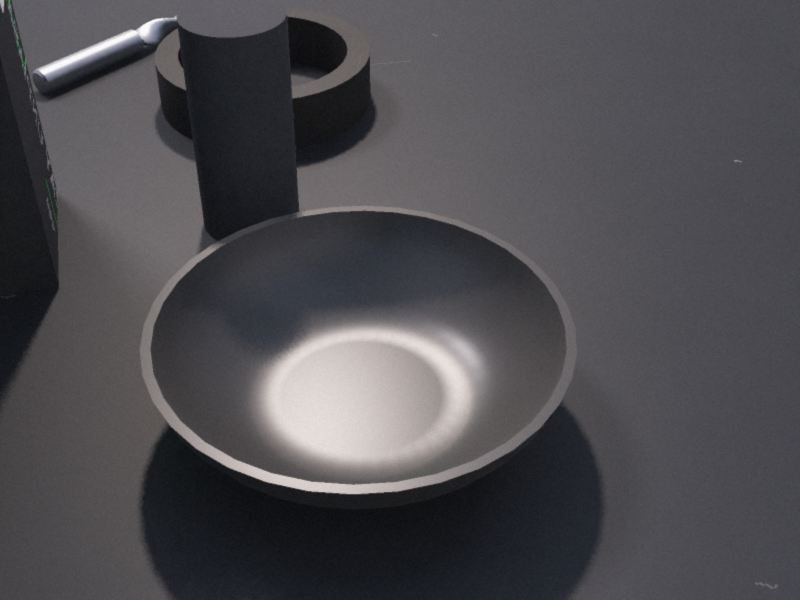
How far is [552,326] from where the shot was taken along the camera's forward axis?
0.309m

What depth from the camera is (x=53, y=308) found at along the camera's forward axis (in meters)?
0.354

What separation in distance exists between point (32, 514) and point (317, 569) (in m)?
0.083

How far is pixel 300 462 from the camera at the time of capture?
295mm

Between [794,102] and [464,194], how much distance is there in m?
0.178

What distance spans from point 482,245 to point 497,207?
0.241 ft

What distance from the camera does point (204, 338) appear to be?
0.319 meters

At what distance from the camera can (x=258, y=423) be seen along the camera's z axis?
307 millimetres

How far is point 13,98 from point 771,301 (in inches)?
10.44

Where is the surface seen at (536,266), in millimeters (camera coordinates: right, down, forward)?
(43, -11, 323)

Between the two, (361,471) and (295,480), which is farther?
(361,471)

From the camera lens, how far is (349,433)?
0.304 metres

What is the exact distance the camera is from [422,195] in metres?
0.412

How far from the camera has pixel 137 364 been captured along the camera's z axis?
1.091 feet

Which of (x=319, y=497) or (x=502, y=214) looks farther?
(x=502, y=214)

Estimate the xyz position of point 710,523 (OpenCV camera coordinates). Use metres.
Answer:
(0.087, 0.062, 0.285)

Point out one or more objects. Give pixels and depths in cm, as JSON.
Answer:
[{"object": "cylinder", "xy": [240, 110], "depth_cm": 34.7}]

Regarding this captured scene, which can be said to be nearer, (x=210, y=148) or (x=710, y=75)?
(x=210, y=148)
